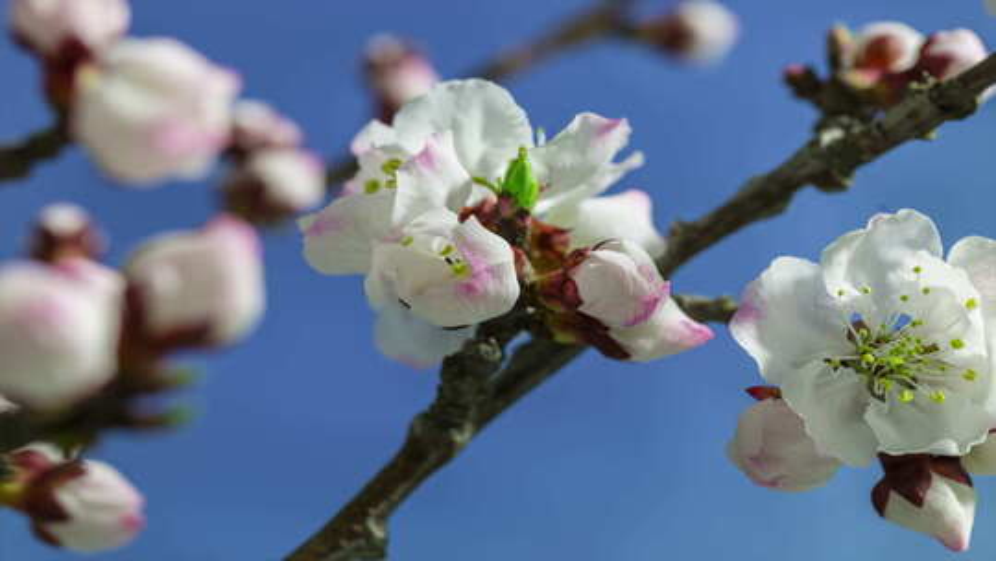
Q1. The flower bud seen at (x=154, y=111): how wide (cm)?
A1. 1.2 cm

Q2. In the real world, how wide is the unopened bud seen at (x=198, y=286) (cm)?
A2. 1.0 cm

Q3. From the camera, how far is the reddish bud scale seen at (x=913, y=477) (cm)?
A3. 17.2 cm

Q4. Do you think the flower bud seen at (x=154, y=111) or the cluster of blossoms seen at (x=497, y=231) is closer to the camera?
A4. the flower bud

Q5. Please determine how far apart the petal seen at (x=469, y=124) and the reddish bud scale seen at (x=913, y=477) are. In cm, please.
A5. 5.6 cm

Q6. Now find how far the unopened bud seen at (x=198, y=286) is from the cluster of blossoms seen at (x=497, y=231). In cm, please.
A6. 5.1 cm

